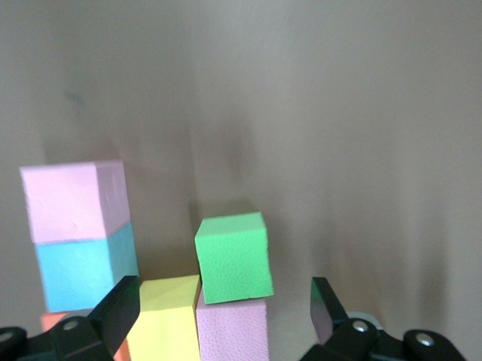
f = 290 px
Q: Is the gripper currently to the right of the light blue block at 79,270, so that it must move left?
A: yes
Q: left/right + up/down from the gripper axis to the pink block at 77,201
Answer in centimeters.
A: left 12.1, up 4.3
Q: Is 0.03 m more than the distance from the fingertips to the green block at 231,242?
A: no
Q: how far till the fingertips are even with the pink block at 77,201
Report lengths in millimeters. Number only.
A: 69
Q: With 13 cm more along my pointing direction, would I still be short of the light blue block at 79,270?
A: no
